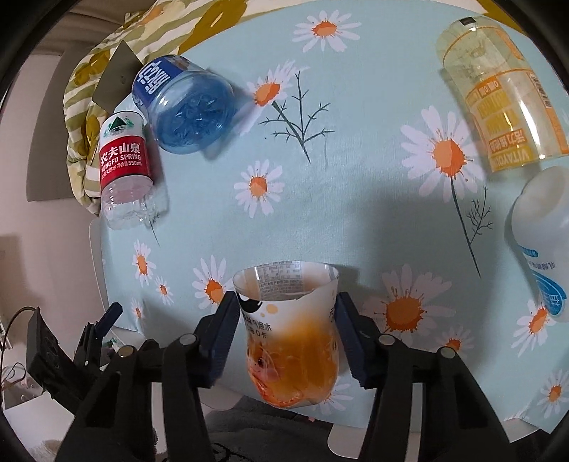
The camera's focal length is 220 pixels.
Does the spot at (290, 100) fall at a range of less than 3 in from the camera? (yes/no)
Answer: no
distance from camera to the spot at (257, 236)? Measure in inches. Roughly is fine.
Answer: around 6 in
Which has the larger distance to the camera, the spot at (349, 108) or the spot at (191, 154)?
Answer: the spot at (191, 154)
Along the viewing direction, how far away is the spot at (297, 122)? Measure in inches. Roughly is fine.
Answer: around 5 in
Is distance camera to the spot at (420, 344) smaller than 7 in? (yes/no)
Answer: yes
